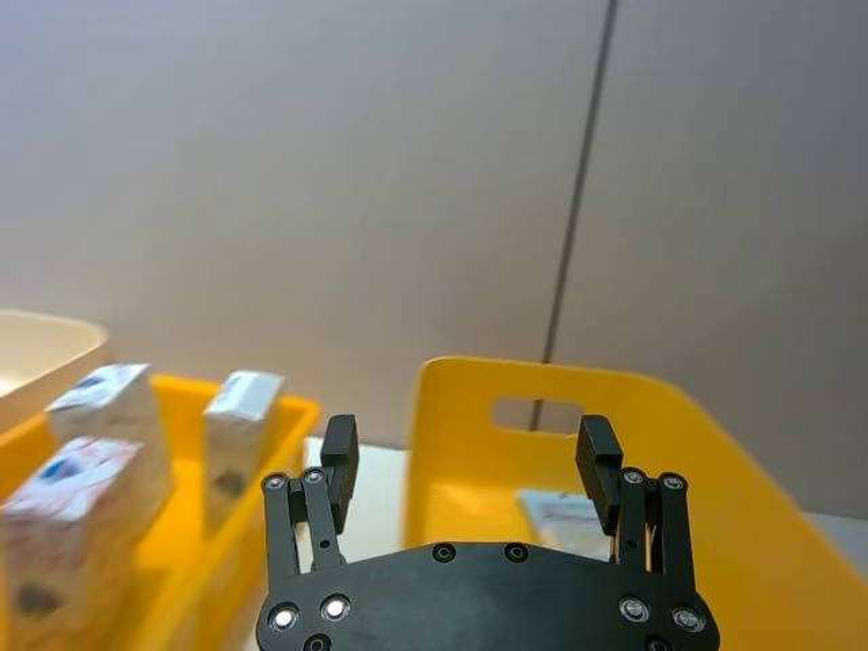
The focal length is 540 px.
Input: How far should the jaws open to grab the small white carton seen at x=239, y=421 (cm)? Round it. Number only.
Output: 3
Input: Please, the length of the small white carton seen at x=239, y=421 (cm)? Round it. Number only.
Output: 11
